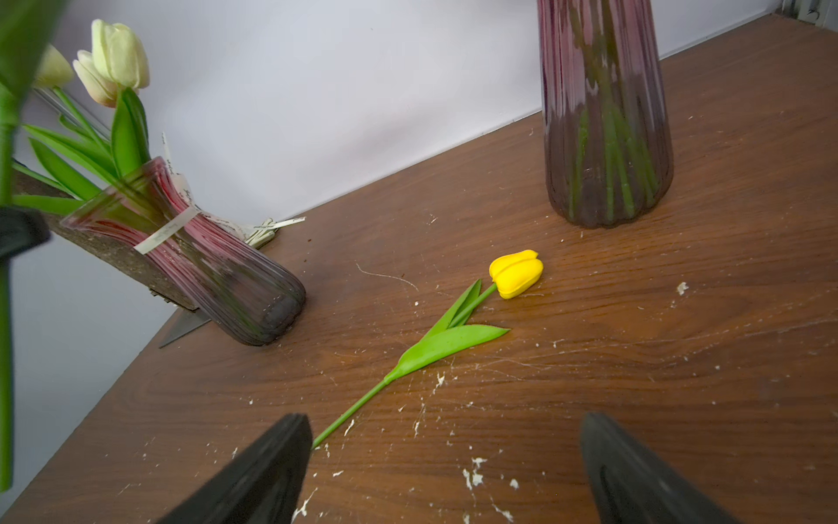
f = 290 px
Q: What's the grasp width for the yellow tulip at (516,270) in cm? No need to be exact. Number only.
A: 4
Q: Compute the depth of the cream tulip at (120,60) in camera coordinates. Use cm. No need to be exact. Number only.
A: 25
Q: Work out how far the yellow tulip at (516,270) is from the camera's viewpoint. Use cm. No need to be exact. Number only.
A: 25
